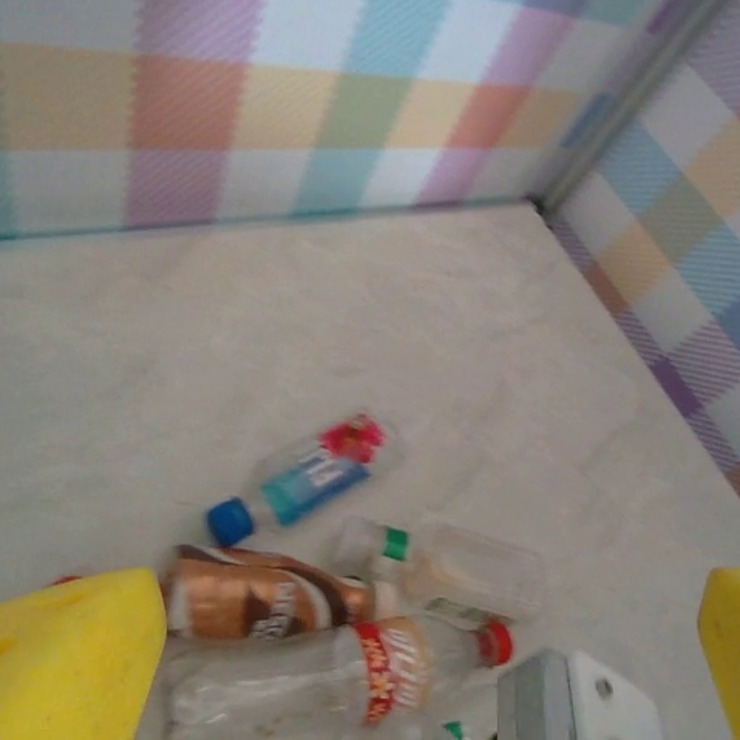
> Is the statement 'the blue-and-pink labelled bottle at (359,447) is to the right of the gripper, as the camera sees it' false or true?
False.
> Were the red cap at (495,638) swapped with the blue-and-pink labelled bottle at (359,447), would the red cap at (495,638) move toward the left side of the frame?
Yes.
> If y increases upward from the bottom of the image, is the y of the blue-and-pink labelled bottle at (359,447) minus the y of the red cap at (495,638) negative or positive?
Positive.
